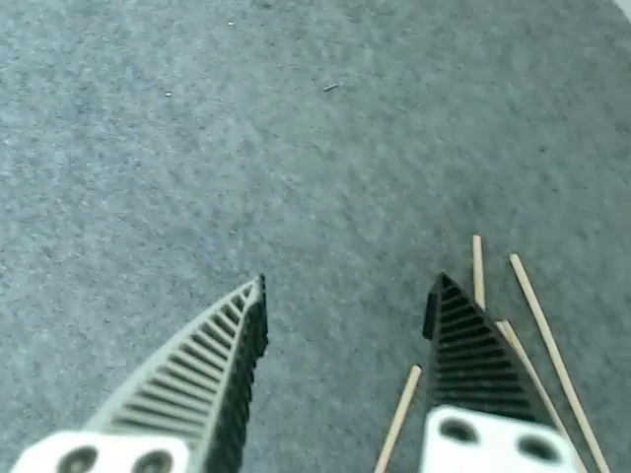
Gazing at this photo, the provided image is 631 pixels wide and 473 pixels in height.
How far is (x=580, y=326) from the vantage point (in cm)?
31.4

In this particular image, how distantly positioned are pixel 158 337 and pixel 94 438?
0.223 m

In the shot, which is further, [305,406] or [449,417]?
[305,406]

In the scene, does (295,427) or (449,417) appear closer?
(449,417)

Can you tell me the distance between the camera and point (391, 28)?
1.101 ft

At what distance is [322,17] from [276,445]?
0.985 feet

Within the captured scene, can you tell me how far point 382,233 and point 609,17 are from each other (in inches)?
10.40

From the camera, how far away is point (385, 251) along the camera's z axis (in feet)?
1.011

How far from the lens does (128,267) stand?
11.38 inches

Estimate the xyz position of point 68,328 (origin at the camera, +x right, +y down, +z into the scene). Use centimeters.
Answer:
(-15.4, 5.7, 28.0)

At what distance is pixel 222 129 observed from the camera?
1.014 ft

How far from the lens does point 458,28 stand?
1.120ft

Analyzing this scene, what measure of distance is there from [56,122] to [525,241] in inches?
13.12

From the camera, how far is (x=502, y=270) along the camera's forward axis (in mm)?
315

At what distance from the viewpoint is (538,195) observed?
32.7 centimetres

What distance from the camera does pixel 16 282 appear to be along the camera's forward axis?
0.281 metres

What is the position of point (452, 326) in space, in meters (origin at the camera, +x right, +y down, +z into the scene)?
(0.033, 0.021, 0.106)

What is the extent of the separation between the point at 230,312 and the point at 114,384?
20.4cm

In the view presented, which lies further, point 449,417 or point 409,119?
point 409,119

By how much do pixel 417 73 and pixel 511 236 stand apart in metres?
0.138

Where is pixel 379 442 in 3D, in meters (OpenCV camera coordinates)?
(0.042, 0.132, 0.288)
